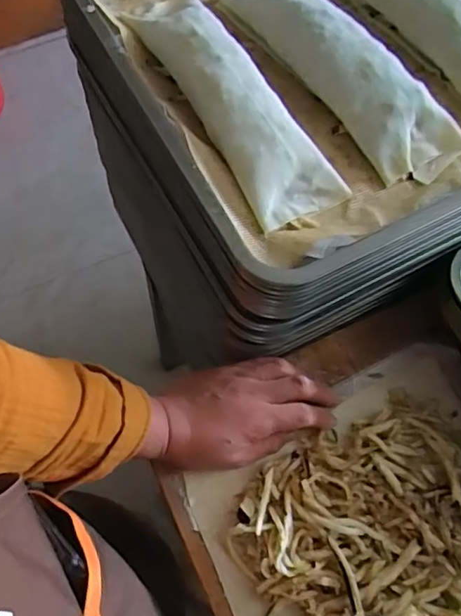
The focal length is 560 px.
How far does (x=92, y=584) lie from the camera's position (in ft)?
1.182

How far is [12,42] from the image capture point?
167.3 cm

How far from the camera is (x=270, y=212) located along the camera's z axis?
0.431m

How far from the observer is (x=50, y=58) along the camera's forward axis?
1.710 metres

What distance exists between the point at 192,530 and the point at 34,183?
131.5 centimetres

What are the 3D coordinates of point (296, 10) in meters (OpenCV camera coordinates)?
(0.058, -0.259, 0.490)

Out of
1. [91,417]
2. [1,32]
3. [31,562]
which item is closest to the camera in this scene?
[31,562]

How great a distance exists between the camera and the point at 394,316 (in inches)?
21.29

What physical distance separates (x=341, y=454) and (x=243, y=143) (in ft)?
0.894

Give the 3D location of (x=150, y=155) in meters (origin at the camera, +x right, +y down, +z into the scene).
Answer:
(-0.069, -0.130, 0.473)

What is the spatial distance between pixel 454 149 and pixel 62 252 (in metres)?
1.281

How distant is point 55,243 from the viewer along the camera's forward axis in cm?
156.2

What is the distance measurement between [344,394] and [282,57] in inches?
12.11

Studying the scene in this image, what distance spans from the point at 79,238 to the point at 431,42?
1213 millimetres

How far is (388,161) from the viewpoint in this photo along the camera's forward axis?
46.1cm

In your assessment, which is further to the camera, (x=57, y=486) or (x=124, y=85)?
(x=124, y=85)

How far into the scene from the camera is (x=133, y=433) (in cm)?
41.0

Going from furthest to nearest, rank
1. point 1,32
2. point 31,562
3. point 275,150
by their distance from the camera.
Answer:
point 1,32
point 275,150
point 31,562

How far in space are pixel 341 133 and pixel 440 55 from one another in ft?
0.407

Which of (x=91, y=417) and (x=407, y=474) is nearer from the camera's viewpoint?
(x=91, y=417)

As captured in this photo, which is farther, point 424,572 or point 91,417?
point 424,572

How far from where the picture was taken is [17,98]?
5.509ft

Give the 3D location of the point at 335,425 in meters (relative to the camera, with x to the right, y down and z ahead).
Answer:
(0.093, 0.105, 0.501)
